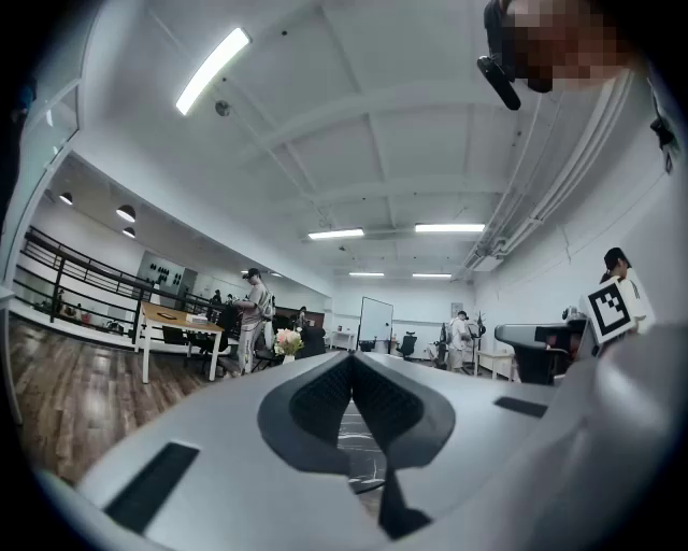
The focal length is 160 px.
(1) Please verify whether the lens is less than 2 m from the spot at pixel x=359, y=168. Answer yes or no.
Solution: no
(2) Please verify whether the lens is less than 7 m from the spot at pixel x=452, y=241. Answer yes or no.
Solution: yes
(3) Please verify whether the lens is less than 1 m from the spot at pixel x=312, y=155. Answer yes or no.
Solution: no
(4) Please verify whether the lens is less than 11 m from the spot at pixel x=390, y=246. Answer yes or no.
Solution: yes
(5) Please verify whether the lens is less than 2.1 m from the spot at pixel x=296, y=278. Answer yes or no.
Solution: no
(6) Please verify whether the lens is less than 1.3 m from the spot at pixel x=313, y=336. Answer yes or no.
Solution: no
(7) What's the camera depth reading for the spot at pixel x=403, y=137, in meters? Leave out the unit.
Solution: 1.97
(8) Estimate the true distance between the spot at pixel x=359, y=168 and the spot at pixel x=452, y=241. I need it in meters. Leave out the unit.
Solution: 3.00
